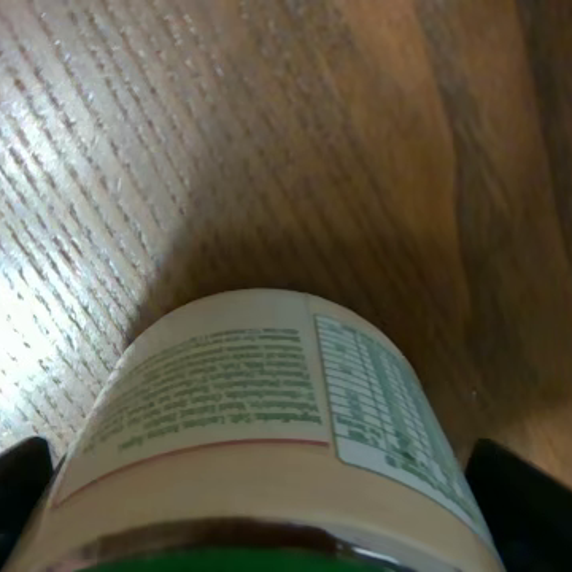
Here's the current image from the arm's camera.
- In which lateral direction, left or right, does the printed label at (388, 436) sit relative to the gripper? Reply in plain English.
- Should be right.
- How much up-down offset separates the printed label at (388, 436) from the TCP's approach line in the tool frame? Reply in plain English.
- Approximately 0.023 m up.
